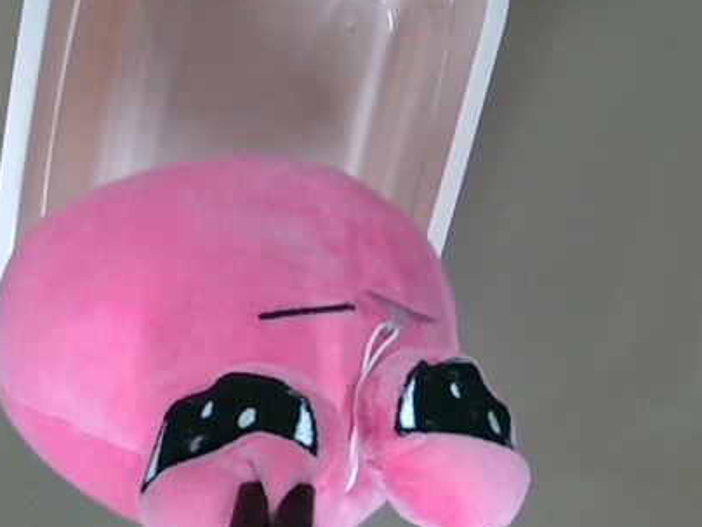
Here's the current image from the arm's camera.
When the spot at pixel (84, 373) and the spot at pixel (331, 110) are compared by camera distance, the farther is the spot at pixel (331, 110).
When the spot at pixel (115, 310) and the spot at pixel (91, 506) are compared by camera distance, the farther is the spot at pixel (91, 506).
When the spot at pixel (416, 82) and the spot at pixel (35, 108) are compared by camera distance, the farther is the spot at pixel (416, 82).
